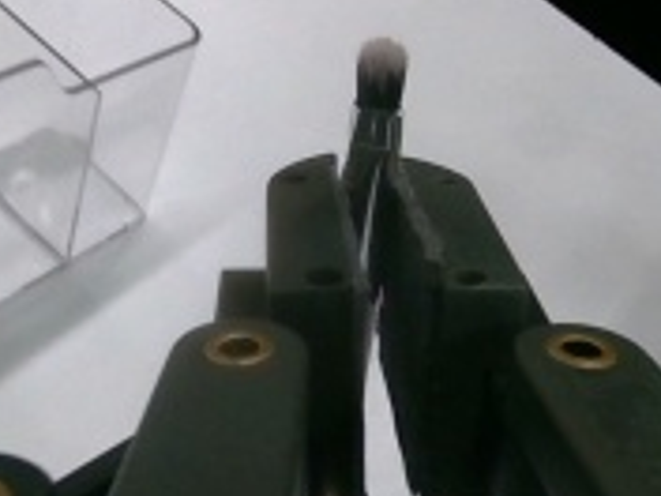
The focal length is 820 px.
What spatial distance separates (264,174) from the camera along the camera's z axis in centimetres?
35.9

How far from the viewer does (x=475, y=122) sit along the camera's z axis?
445 mm

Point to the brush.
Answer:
(381, 88)

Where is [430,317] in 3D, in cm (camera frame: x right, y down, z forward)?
(1.1, 0.8, 9.0)

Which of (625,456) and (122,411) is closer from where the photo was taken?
(625,456)

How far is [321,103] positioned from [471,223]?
0.314m

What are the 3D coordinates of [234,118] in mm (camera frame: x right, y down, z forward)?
(-44, -59, 376)

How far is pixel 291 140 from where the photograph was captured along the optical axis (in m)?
0.380

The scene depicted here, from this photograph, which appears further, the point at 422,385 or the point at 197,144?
the point at 197,144

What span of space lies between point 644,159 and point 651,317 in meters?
0.131

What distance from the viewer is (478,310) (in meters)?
0.088

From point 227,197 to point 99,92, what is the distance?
4.54 inches

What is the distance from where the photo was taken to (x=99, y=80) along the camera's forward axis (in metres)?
0.228

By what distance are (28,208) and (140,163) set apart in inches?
1.95

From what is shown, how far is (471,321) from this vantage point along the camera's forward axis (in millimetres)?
88

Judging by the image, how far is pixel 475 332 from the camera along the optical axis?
8.8 cm

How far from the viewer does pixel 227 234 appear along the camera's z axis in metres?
0.327

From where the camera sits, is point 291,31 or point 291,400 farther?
point 291,31
